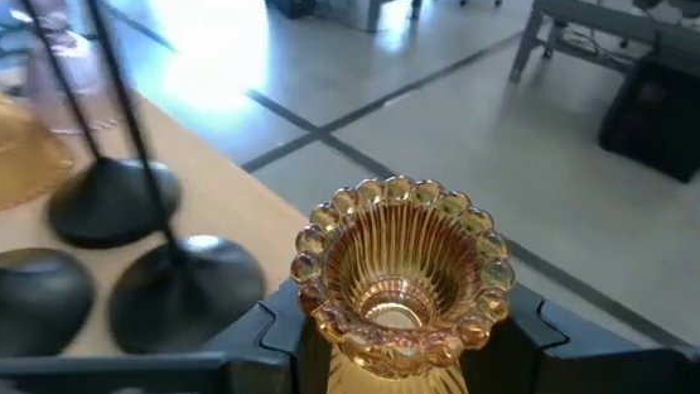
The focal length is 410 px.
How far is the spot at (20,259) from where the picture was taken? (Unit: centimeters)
18.2 cm
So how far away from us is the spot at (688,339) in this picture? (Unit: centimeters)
133.7 cm
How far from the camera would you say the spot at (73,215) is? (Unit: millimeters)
212 mm
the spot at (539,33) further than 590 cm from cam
no
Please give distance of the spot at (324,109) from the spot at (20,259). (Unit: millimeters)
2170 mm
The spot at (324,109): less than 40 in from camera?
no
